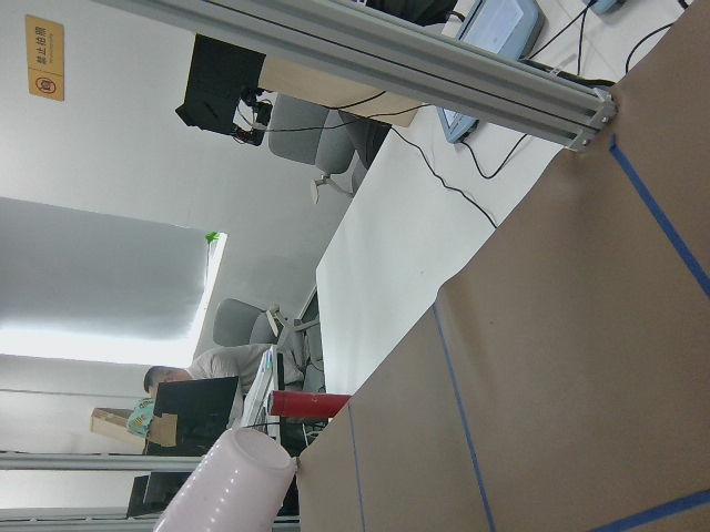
Query: Determine the additional camera distance of the point at column 371, row 235 over the point at column 474, row 302. I need it in cm.
Result: 67.8
Query: From the point at column 371, row 235, how far is the point at column 619, row 218? I need it in cm.
Result: 93.1
Query: Please give distance of the point at column 497, row 368 from the point at column 474, row 302. I need it in cm.
Result: 11.2
Query: Say the depth of the point at column 482, row 134. I need it in cm.
Result: 100.5
